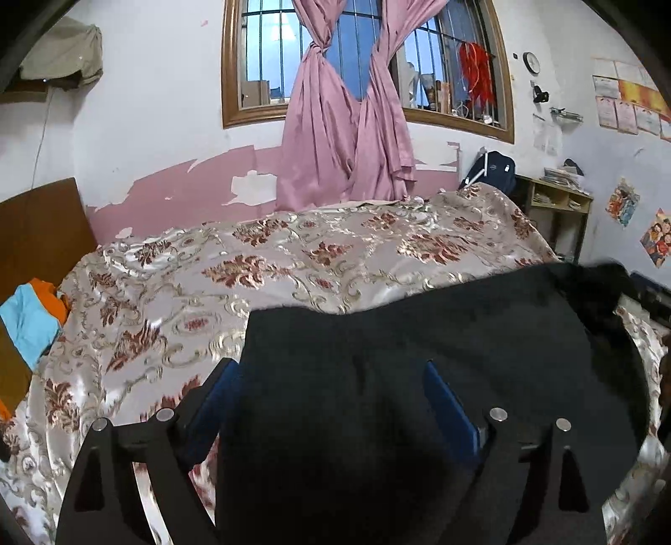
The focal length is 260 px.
- the floral bedspread at pixel <251, 268> distance from viewpoint: 21 inches.
- the surface at <483, 436> distance from viewpoint: 2 inches.
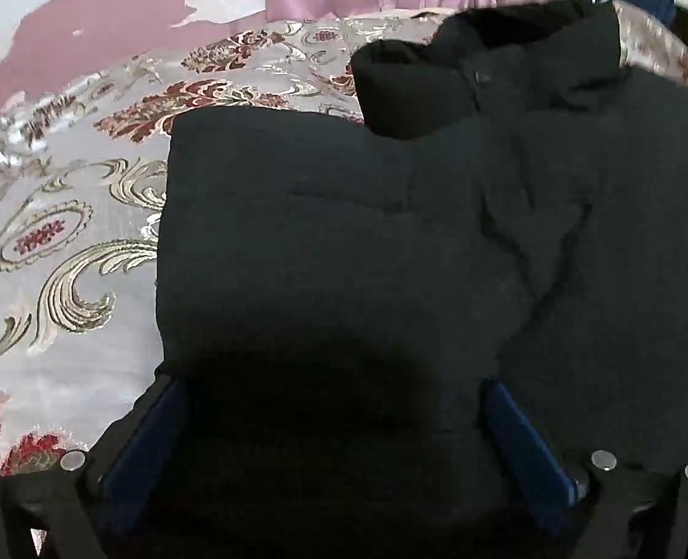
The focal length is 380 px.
- the surface at <86, 14> distance from viewpoint: 26 inches.
- the shiny satin floral bedspread at pixel <57, 243> distance from viewpoint: 7 inches.
